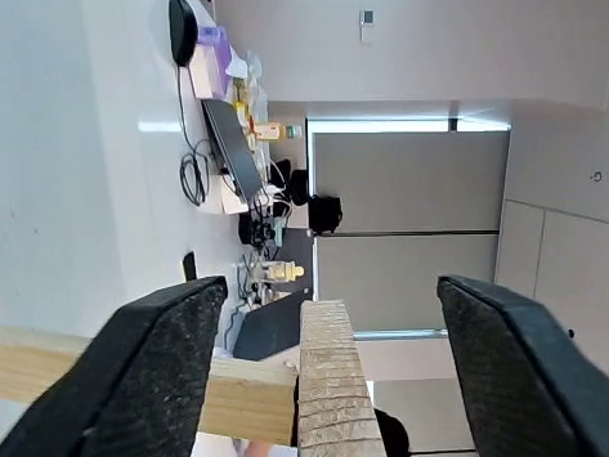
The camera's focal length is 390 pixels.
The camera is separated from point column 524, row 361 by 2 inches.
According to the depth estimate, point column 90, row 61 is 16 inches from the camera.
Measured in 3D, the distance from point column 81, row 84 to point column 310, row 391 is 16 inches.
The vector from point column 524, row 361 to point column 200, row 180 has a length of 30 inches.
